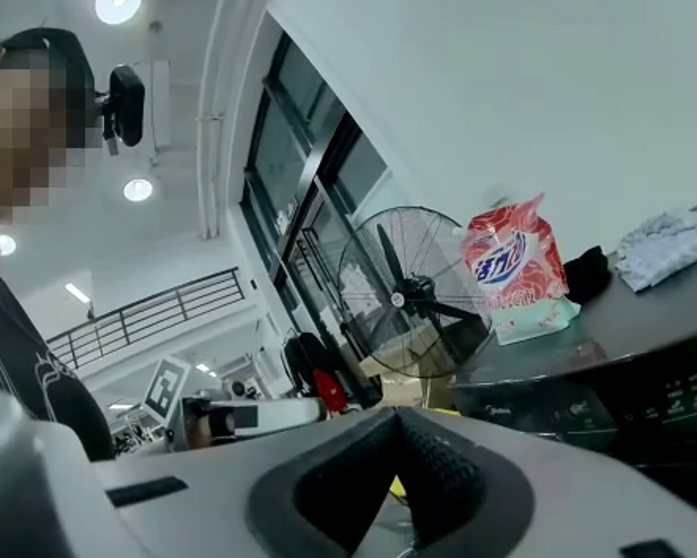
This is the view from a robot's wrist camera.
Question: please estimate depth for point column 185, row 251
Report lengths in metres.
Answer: 5.25 metres.

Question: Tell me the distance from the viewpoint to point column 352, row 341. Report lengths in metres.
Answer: 2.84 metres.

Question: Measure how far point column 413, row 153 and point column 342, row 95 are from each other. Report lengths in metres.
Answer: 0.75 metres.

